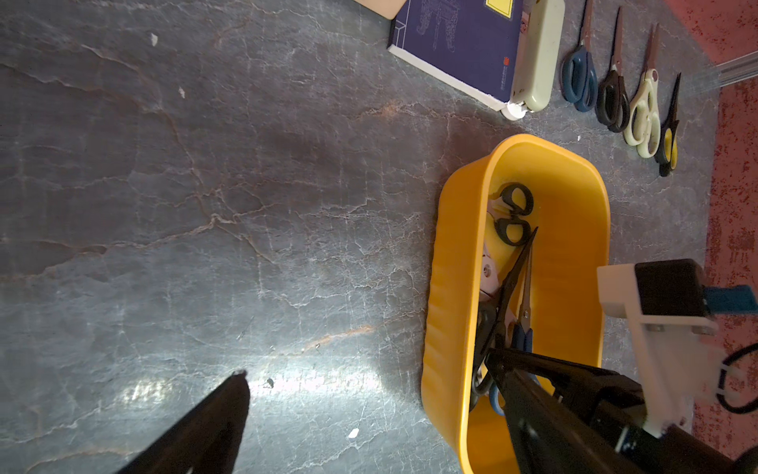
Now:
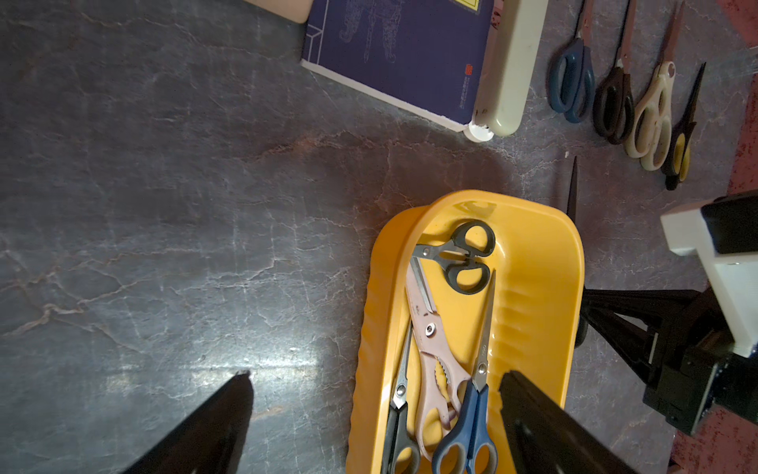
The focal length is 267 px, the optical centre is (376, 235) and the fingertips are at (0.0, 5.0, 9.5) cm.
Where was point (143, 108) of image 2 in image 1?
[285, 72]
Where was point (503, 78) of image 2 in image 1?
[536, 64]
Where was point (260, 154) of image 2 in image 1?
[360, 114]
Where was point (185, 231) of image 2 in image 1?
[307, 168]
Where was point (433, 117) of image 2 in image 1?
[480, 95]
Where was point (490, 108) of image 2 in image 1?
[527, 87]
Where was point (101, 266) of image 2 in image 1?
[250, 188]
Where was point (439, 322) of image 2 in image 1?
[493, 265]
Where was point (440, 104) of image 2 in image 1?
[487, 85]
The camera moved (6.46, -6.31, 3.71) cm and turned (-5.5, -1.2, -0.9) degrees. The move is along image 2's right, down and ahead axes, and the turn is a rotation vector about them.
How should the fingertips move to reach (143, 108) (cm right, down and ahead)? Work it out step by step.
Match in image 1: (285, 72)
Lens distortion: small
With the camera's turn undone = (285, 72) rotated by (5.5, 1.2, 0.9) degrees = (288, 34)
Shift in x = 288 - 143 = 145 px
Pixels from centre = 288 - 376 = -88 px
Depth = (focal length * move right - pixels from centre * move ahead) / shift = (267 * 6.46 - (-88) * 3.71) / 145 = (1724.82 - (-326.48)) / 145 = 2051.3 / 145 = 14.1 cm
Right of the camera ≈ -12.4 cm
Down from the camera ≈ -6.3 cm
From the fingertips = (right, down, depth) - fingertips = (-12.4, -6.3, 14.1) - (0.0, 5.0, 9.5) = (-12.4, -11.3, 4.6) cm
Between the fingers? no
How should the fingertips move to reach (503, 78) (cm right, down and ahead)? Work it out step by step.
Match in image 1: (536, 64)
Lens distortion: small
With the camera's turn undone = (536, 64) rotated by (5.5, 1.2, 0.9) degrees = (559, 26)
Shift in x = 559 - 503 = 56 px
Pixels from centre = 559 - 376 = 183 px
Depth = (focal length * move right - pixels from centre * move ahead) / shift = (267 * 6.46 - 183 * 3.71) / 56 = (1724.82 - 678.93) / 56 = 1045.89 / 56 = 18.7 cm
Right of the camera ≈ 8.9 cm
Down from the camera ≈ -10.4 cm
From the fingertips = (right, down, depth) - fingertips = (8.9, -10.4, 18.7) - (0.0, 5.0, 9.5) = (8.9, -15.4, 9.2) cm
Between the fingers? no
